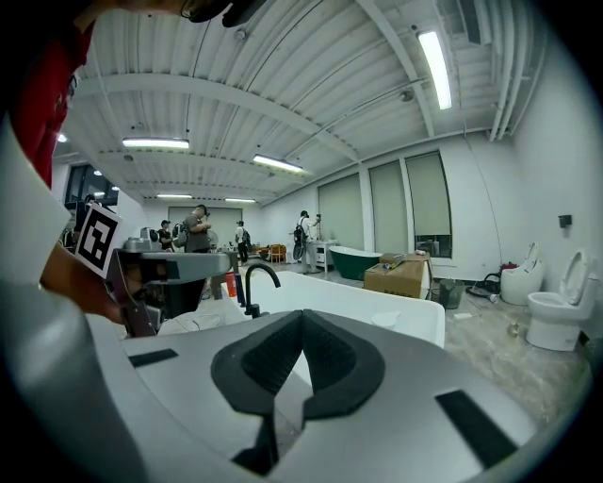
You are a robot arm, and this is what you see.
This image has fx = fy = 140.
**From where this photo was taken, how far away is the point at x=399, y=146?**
Its depth is about 239.5 cm.

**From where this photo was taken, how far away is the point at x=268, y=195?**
About 566.1 cm from the camera.

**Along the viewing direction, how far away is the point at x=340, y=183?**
408.8 cm.

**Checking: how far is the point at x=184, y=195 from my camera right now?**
It's 424.8 cm away.

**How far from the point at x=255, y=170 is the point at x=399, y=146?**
Best guess: 361.3 cm.

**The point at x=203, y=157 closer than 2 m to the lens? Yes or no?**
No

